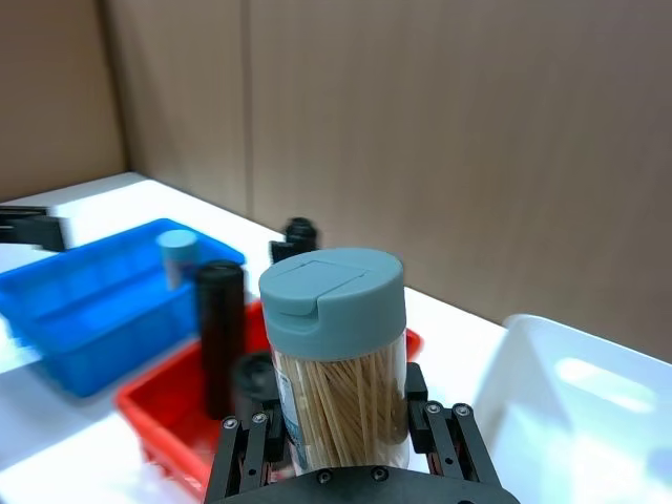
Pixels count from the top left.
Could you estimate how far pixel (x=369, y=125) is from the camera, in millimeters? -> It's 579 mm away.
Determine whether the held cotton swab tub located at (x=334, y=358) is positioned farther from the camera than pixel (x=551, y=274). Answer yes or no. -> no
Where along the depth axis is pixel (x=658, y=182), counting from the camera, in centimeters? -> Maybe 41.6 cm.
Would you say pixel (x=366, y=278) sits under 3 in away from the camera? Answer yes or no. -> no
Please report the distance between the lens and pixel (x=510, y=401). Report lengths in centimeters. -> That's 44.1 cm.
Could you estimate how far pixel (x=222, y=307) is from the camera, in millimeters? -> Its depth is about 337 mm.
